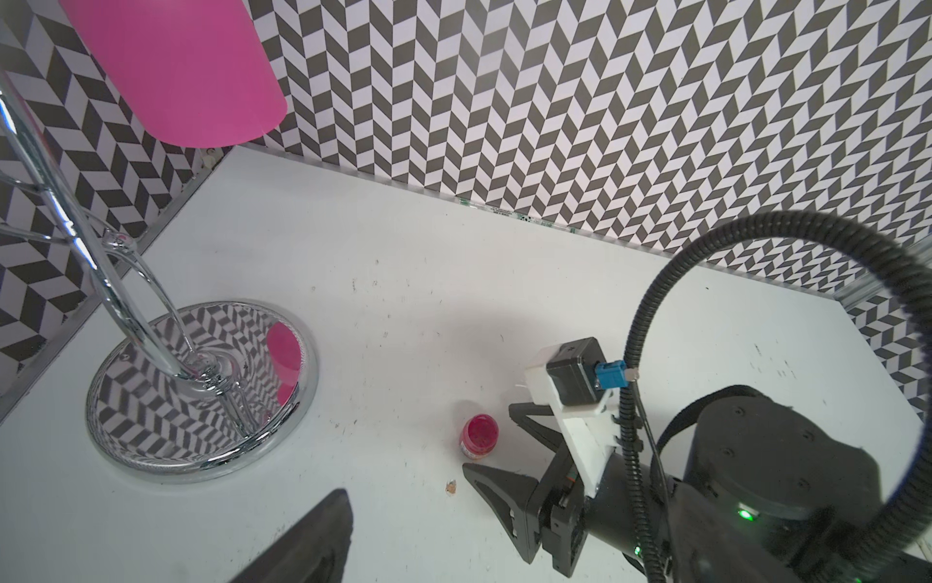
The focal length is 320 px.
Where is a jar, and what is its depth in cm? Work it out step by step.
Location: (479, 437)
Edges: (462, 428), (495, 445)
Apparent span = √((495 − 462)² + (445 − 428)²) = 37 px
Physical span ≈ 3.5 cm
Depth = focal length × physical span / apparent span = 320 × 3.5 / 37 = 30.3 cm
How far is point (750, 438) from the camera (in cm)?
16.3
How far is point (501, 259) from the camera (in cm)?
49.1
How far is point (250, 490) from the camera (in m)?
0.258
